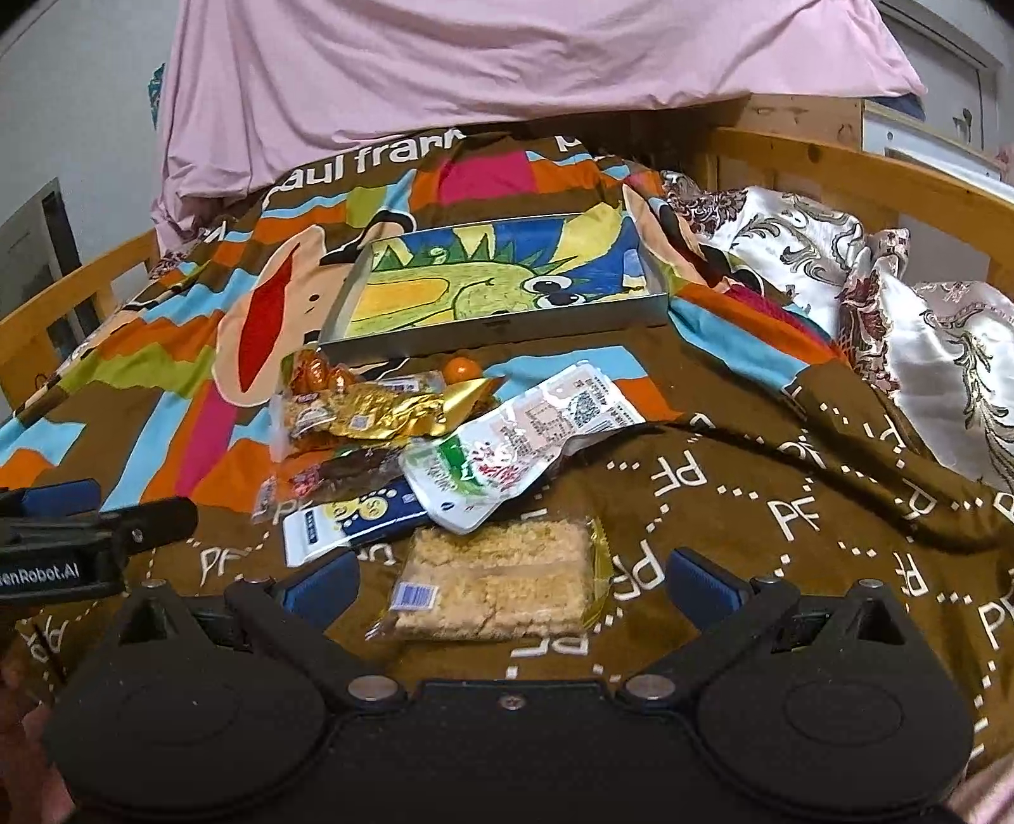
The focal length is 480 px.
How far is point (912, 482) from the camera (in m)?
0.185
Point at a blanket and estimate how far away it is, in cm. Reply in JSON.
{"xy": [729, 508], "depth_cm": 22.6}
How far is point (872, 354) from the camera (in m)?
0.249
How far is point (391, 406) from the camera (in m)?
0.323
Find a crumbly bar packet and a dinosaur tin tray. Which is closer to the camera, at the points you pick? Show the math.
Crumbly bar packet: pixel (501, 587), depth ≈ 21.1 cm
Dinosaur tin tray: pixel (501, 330), depth ≈ 42.5 cm
Comparison: 21.1 < 42.5
Closer to the camera: crumbly bar packet
